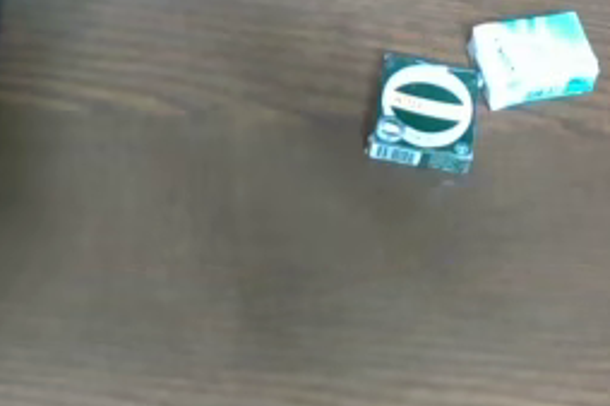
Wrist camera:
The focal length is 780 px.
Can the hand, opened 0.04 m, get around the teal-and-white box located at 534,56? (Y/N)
N

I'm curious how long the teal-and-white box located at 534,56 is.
0.074 m

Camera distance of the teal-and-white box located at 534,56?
0.493 m

